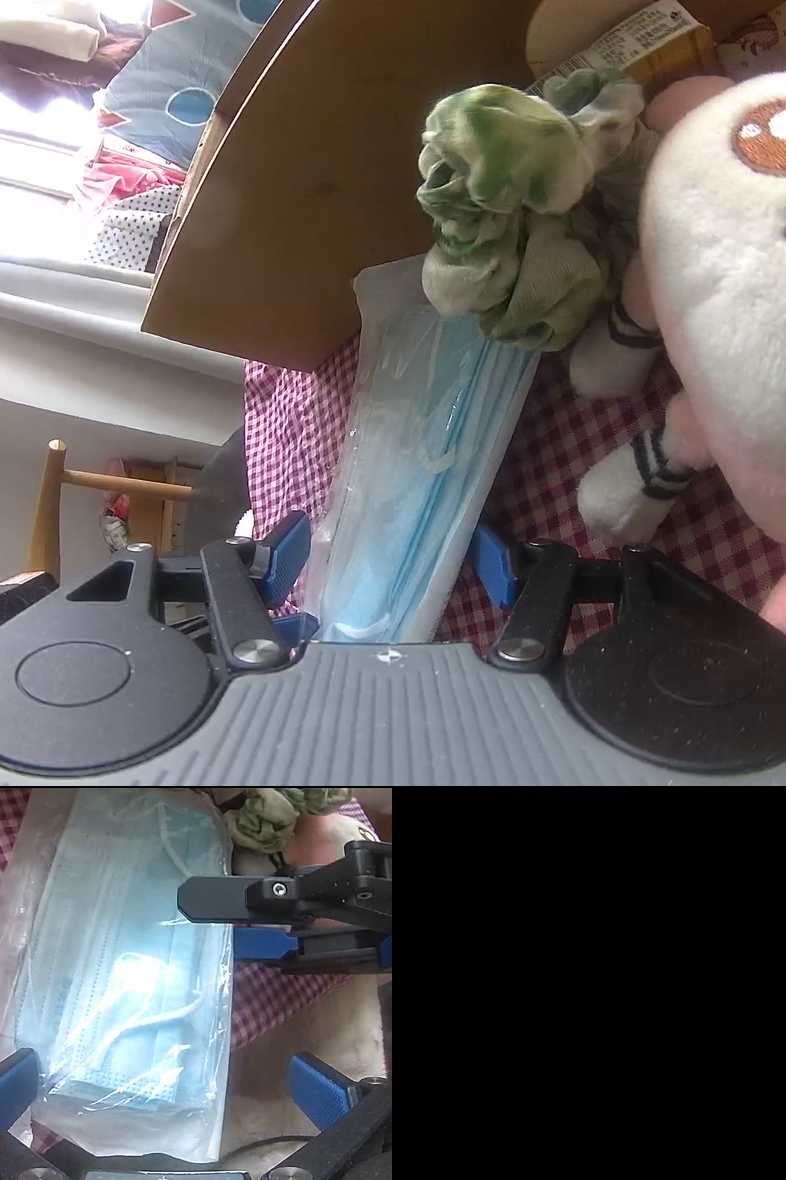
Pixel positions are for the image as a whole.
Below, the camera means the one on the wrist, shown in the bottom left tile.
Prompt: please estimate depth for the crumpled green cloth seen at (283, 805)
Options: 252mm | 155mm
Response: 252mm

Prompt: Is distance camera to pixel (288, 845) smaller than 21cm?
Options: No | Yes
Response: No

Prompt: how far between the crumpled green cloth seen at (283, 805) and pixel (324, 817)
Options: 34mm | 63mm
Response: 34mm

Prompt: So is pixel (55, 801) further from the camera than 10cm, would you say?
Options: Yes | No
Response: Yes

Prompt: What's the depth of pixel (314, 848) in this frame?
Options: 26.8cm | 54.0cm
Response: 26.8cm

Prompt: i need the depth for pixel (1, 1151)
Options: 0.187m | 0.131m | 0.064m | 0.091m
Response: 0.064m

